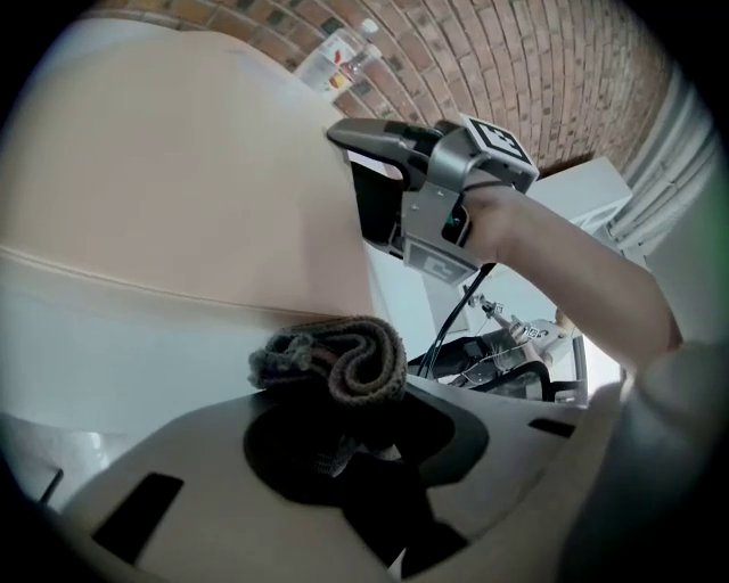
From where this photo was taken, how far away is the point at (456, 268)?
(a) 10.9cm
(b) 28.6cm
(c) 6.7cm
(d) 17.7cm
a
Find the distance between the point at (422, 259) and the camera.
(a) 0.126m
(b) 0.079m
a
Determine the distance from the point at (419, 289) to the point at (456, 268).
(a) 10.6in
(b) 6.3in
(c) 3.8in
a
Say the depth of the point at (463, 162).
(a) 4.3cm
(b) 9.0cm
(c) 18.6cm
b
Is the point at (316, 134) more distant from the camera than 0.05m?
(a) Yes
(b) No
a
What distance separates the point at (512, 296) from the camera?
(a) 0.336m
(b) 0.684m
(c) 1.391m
c
